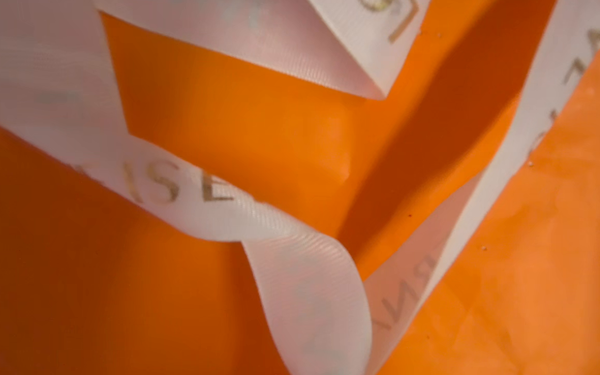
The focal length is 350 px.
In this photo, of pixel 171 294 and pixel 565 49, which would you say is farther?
pixel 171 294

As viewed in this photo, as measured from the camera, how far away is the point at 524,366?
0.094 meters

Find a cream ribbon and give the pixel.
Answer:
[312,313]

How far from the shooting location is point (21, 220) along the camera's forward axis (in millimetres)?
110

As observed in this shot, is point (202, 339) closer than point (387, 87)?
No

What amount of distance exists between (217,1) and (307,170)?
0.158 ft

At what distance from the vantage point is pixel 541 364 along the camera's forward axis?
0.093 metres

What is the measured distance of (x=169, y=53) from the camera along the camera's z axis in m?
0.105

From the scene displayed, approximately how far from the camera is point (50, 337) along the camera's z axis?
0.115 metres

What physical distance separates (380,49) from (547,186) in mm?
63

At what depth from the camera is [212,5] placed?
0.332 feet

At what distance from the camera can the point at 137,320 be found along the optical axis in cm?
11.2

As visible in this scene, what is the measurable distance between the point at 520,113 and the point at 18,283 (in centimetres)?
14.9

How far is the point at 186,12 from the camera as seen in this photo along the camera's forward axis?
0.335 ft

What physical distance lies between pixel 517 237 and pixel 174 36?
0.365 feet

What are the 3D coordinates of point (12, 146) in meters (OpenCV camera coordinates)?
(-0.081, -0.010, 0.109)

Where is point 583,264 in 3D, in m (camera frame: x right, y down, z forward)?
(0.084, 0.021, 0.093)
